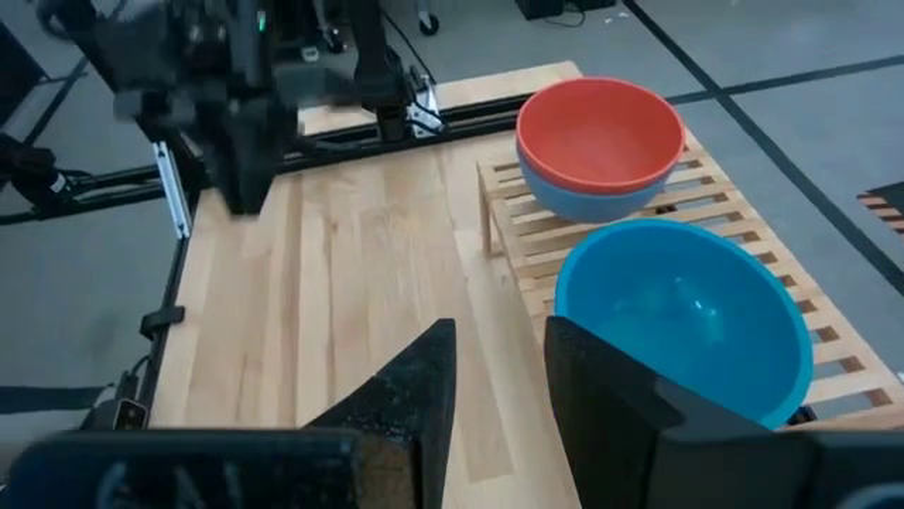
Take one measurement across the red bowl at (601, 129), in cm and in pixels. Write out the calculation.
True size ≈ 14.7 cm
Opposite edges: (517, 135), (684, 135)
Size in the image = 684 - 517 = 167 px
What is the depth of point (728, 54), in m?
2.396
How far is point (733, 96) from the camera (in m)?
2.165
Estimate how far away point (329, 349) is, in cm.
58.9
